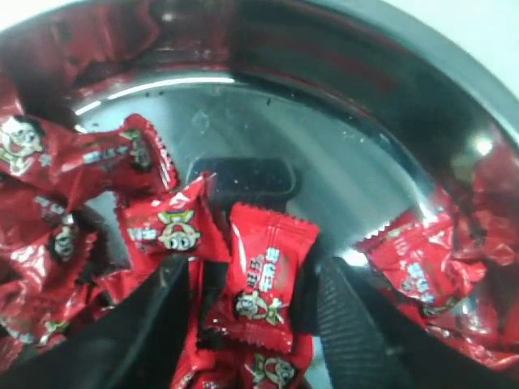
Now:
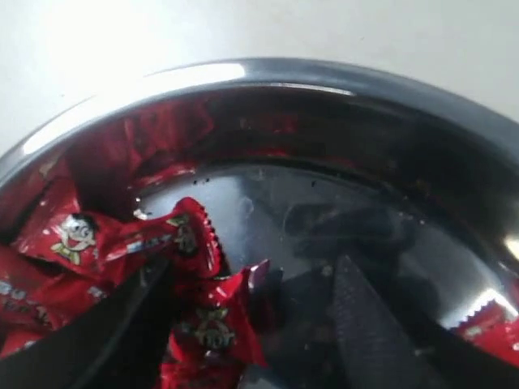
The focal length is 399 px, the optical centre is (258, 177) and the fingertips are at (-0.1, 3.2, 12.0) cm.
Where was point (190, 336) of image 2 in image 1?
[154, 241]
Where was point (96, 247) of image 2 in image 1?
[44, 154]
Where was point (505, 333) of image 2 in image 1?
[422, 229]
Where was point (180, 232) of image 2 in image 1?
[135, 145]
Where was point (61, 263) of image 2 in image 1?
[3, 169]
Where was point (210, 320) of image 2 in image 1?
[175, 224]
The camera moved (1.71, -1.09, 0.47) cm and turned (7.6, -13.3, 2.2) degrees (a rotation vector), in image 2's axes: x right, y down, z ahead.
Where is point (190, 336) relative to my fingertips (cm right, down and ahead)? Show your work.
Match in image 1: (154, 241)
Lens distortion: small
Corrected for the turn = (154, 241) rotated by (-7.6, 13.3, -2.2) degrees = (251, 296)
Disparity in x = 251 - 190 = 61 px
Pixels from centre = 251 - 258 = -7 px
Depth = (focal length × move right - pixels from centre × move ahead) / disparity = (399 × 1.71 - (-7) × 0.47) / 61 = (682.29 - (-3.29)) / 61 = 685.58 / 61 = 11.2 cm
Right of the camera = (x - centre x) × depth / focal length = (190 - 258) × 11.2 / 399 = -1.9 cm
Down from the camera = (y - centre y) × depth / focal length = (336 - 177) × 11.2 / 399 = 4.5 cm
Offset = (right, down, depth) - fingertips = (-1.9, 4.5, 11.2) - (-0.1, 3.2, 12.0) = (-1.8, 1.3, -0.8) cm
Between the fingers? yes
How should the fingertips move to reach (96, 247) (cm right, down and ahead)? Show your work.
Match in image 1: (44, 154)
Lens distortion: small
Corrected for the turn = (44, 154) rotated by (-7.6, 13.3, -2.2) degrees = (152, 213)
Disparity in x = 152 - 96 = 56 px
Pixels from centre = 152 - 258 = -106 px
Depth = (focal length × move right - pixels from centre × move ahead) / disparity = (399 × 1.71 - (-106) × 0.47) / 56 = (682.29 - (-49.82)) / 56 = 732.11 / 56 = 13.1 cm
Right of the camera = (x - centre x) × depth / focal length = (96 - 258) × 13.1 / 399 = -5.3 cm
Down from the camera = (y - centre y) × depth / focal length = (247 - 177) × 13.1 / 399 = 2.3 cm
Offset = (right, down, depth) - fingertips = (-5.3, 2.3, 13.1) - (-0.1, 3.2, 12.0) = (-5.2, -0.9, 1.1) cm
Between the fingers? no
